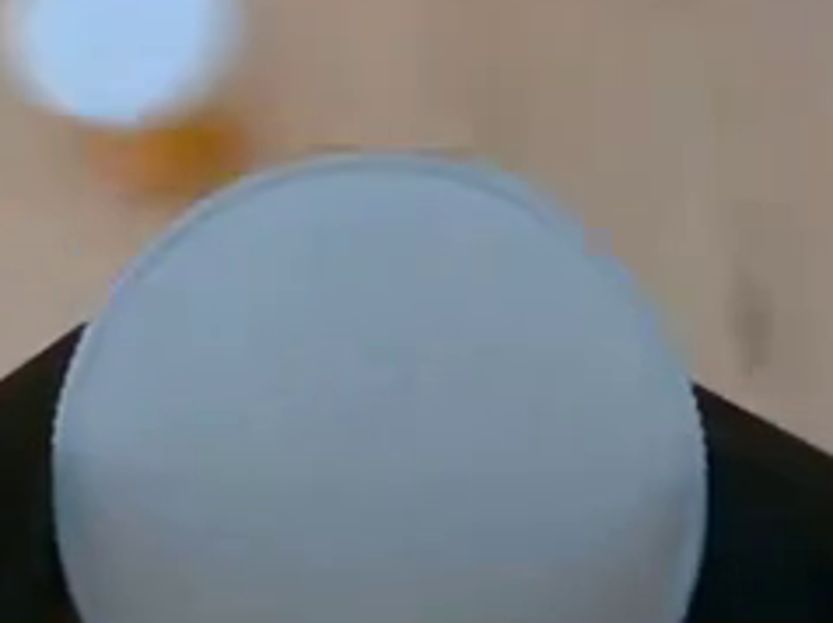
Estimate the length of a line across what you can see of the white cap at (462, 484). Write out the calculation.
True size ≈ 4.4 cm
Endpoints: (57, 484), (705, 484)
Size in the image = 705 − 57 = 648 px
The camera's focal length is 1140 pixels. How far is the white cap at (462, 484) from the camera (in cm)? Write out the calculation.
Depth = focal length × true size ÷ size in the image = 1140 × 4.4 ÷ 648 = 7.7 cm
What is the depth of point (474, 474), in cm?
7.4
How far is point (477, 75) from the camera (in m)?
0.295
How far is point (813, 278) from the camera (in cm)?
27.3
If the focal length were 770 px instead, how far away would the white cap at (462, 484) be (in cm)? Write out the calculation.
Depth = focal length × true size ÷ size in the image = 770 × 4.4 ÷ 648 = 5.2 cm
